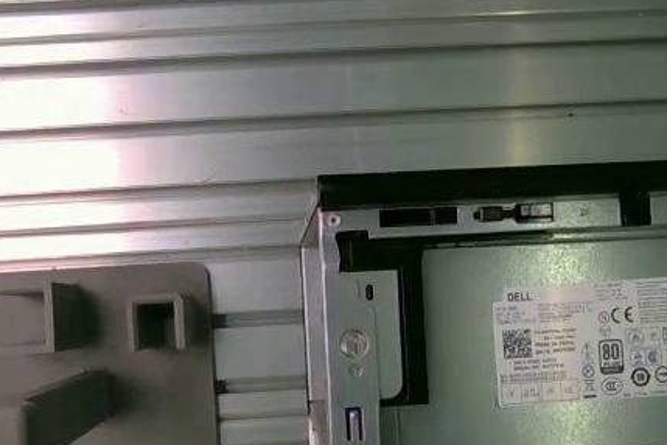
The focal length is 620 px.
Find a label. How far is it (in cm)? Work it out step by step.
Location: (627, 338)
Endpoints: (597, 283), (604, 398)
Span in the image = sqrt((604 - 597)^2 + (398 - 283)^2) = 115 px
True span: about 4.1 cm
Distance from the camera = focal length * true span / span in the image = 620 * 4.1 / 115 = 22.1 cm
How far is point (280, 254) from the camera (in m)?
0.376
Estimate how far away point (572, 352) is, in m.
0.219
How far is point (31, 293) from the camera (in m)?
0.339
